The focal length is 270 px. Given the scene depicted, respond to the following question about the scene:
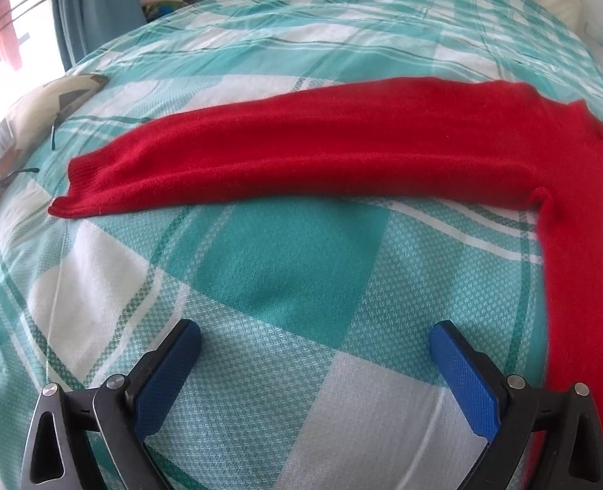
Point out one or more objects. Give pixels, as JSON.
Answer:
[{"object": "blue curtain", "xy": [95, 4]}, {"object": "patterned cushion", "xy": [21, 127]}, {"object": "small red sweater", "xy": [592, 234]}]

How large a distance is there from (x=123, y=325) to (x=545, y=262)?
20.6 centimetres

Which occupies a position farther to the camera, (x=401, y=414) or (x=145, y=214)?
(x=145, y=214)

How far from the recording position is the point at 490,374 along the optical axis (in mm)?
60

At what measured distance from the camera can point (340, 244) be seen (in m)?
0.112

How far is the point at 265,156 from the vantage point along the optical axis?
0.466ft

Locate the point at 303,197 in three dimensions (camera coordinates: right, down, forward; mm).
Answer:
(1, -22, 128)

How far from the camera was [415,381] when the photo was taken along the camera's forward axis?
0.080 m

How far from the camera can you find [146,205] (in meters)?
0.134

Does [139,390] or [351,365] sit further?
[351,365]

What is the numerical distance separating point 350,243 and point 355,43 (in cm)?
24.5

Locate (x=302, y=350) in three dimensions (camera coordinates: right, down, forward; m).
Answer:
(0.000, 0.037, 0.090)

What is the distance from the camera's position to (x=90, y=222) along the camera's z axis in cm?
13.7

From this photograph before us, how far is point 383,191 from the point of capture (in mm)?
126

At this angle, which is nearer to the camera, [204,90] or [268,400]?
[268,400]

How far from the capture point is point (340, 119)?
0.150 metres

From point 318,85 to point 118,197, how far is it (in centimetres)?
16.0

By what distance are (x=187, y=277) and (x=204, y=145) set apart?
8.5cm
